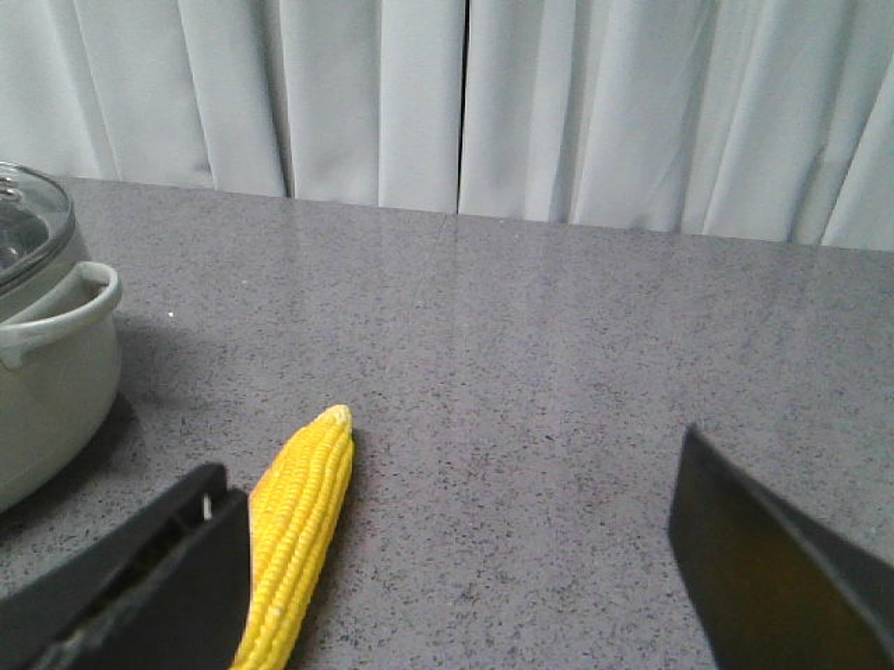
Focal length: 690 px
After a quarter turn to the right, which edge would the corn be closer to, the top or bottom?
top
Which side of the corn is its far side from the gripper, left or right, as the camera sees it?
left
